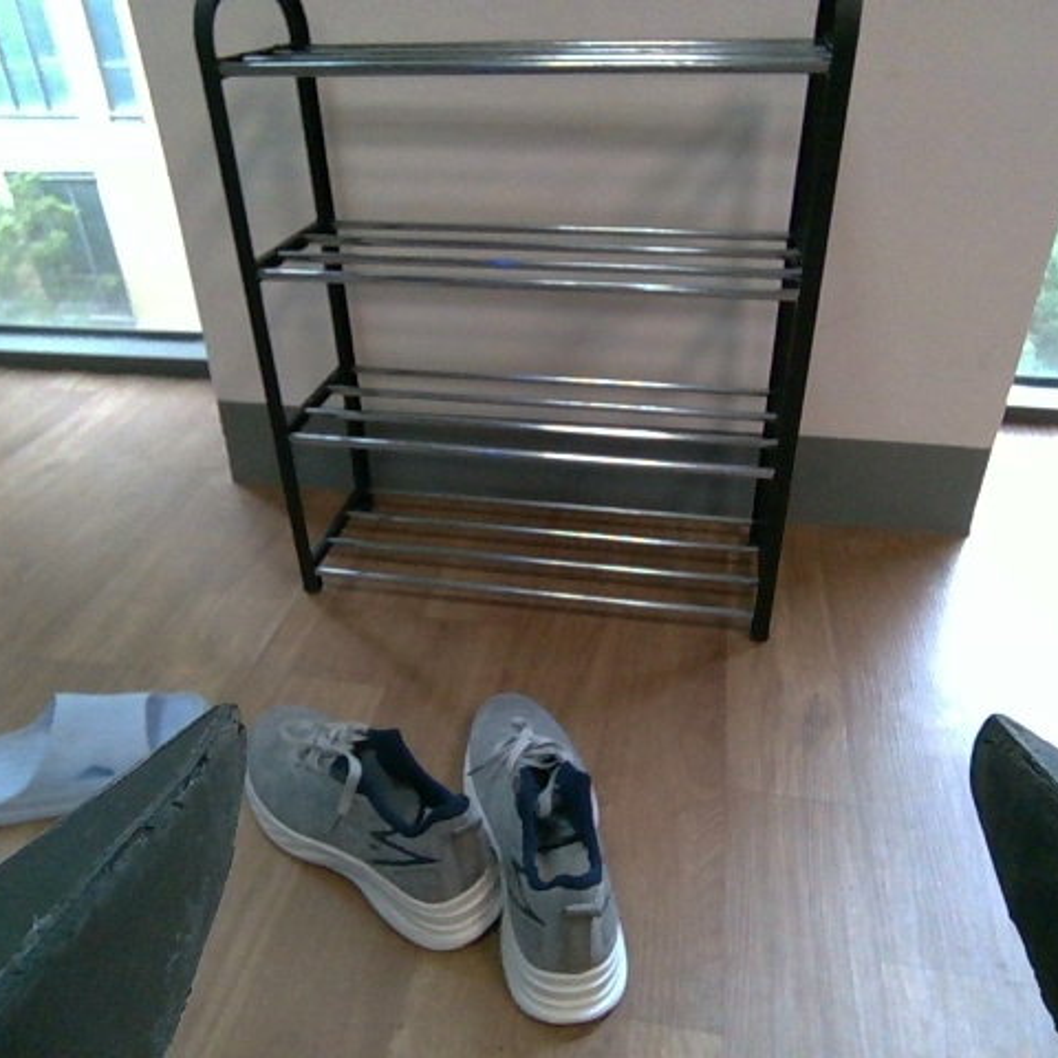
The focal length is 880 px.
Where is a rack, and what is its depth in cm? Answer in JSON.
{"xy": [461, 538], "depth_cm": 108.3}
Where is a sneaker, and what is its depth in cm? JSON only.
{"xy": [525, 772], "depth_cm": 62.4}
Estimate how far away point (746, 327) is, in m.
0.958
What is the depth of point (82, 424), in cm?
136.4
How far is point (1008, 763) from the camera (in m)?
0.092
